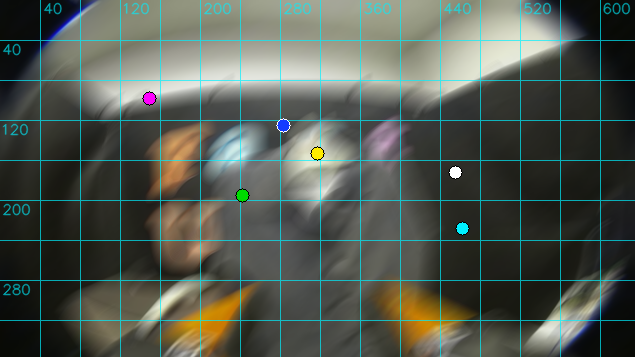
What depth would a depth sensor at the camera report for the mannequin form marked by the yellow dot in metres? 0.509 meters
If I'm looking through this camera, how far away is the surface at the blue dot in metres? 1.199 meters
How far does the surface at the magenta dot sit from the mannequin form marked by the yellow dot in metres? 1.516 meters
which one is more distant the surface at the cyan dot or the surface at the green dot the surface at the cyan dot
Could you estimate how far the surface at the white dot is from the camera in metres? 1.221 meters
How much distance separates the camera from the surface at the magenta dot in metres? 1.174 meters
